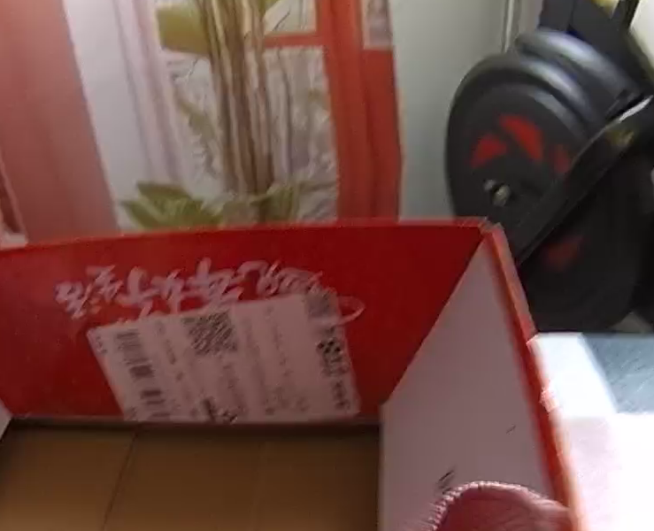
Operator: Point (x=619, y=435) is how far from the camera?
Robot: About 346mm.
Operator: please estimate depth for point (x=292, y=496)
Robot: About 314mm.
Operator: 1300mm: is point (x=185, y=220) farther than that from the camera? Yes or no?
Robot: No.
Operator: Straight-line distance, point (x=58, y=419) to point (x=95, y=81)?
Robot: About 444mm.
